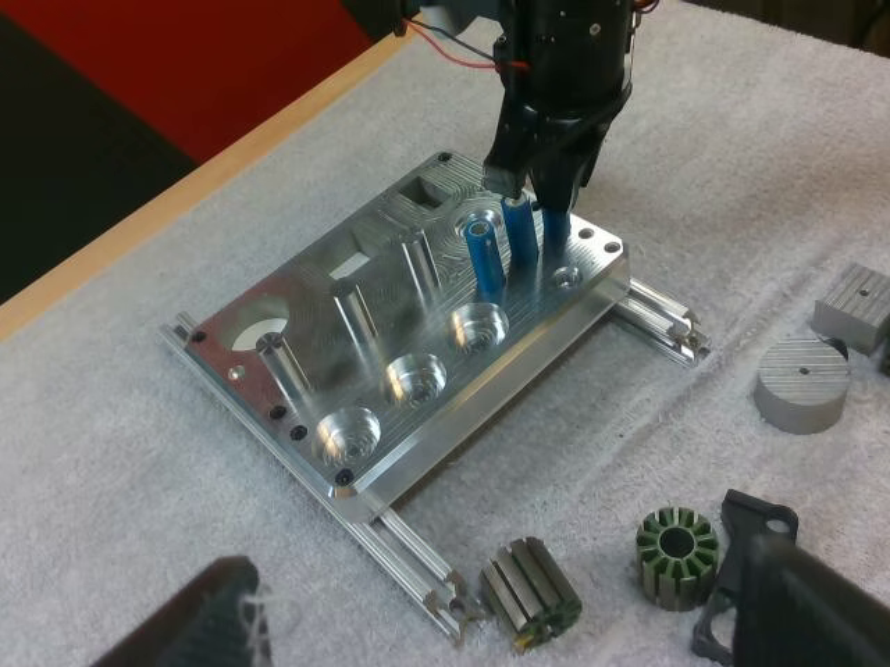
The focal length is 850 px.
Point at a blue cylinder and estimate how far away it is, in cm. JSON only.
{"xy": [480, 236], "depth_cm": 49.9}
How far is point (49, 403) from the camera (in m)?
0.627
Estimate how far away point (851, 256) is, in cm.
57.0
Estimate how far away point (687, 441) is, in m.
0.505
